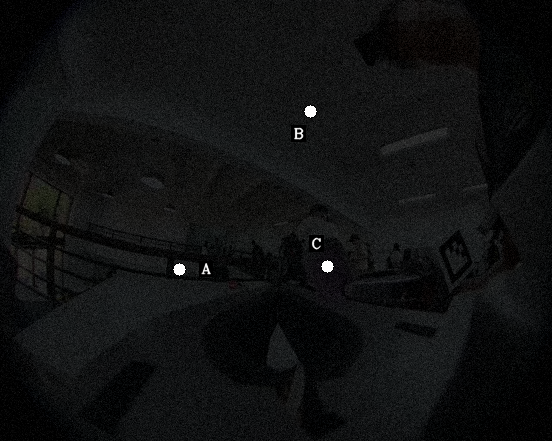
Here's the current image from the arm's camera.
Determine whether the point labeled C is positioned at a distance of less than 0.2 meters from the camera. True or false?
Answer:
true
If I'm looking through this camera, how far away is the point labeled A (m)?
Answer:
4.82
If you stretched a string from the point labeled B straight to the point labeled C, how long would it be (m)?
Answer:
2.99
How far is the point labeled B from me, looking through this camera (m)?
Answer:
2.05
